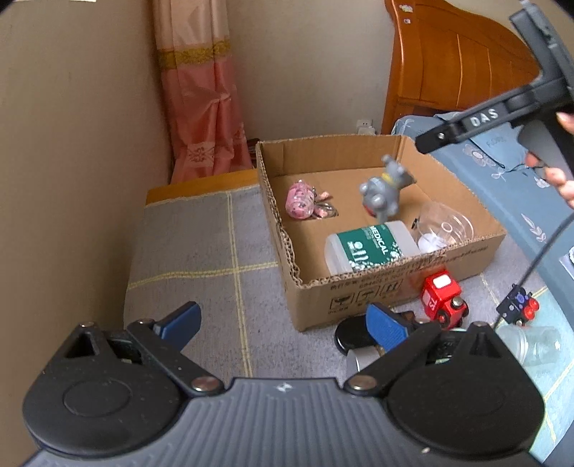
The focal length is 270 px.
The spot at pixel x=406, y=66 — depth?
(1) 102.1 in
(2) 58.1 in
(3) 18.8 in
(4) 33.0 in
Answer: 4
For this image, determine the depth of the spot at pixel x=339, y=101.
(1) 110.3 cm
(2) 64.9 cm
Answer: 1
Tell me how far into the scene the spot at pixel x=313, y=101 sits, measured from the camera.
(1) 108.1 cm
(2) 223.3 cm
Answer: 1
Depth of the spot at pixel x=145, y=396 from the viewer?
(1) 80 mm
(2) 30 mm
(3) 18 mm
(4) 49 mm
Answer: 4
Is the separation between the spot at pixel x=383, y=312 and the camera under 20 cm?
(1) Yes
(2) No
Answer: 1
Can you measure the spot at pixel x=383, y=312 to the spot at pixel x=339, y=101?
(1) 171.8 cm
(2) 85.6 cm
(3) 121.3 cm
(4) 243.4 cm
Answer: 3
